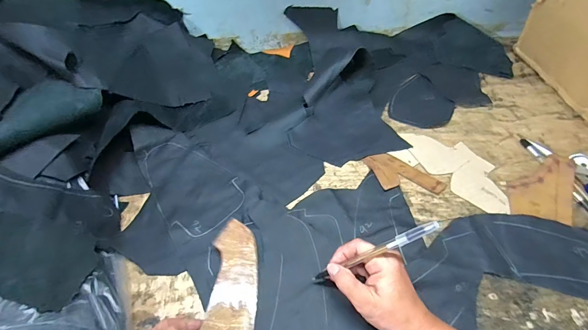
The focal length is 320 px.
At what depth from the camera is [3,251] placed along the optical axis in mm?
311

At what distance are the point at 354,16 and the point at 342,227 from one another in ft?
1.410

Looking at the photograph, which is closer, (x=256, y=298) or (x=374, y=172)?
(x=256, y=298)

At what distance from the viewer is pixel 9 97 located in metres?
0.391

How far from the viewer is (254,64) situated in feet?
2.089

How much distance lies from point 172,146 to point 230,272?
8.95 inches

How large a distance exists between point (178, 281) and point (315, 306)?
0.167 m

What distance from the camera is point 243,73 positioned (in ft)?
2.023

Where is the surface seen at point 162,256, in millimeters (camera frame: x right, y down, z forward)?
(-164, 114, 406)

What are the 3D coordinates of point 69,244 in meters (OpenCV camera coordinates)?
(-0.243, 0.086, 0.351)

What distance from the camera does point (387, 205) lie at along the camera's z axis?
44.2 centimetres

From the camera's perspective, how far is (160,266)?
1.312ft

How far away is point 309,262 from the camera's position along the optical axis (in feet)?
1.299

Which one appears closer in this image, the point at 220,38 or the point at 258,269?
the point at 258,269

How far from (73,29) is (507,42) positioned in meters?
0.788

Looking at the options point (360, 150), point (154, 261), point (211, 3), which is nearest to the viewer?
point (154, 261)

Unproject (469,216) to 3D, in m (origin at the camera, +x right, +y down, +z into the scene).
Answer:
(0.232, 0.069, 0.428)

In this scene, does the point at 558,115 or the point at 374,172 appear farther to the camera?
the point at 558,115

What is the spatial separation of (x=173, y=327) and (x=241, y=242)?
115 mm

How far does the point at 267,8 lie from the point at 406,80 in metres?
0.295

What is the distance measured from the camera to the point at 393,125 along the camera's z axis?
53.5 centimetres

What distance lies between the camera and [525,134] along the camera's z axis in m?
0.515

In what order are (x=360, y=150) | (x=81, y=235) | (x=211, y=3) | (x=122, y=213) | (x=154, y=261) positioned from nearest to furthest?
(x=81, y=235), (x=154, y=261), (x=122, y=213), (x=360, y=150), (x=211, y=3)
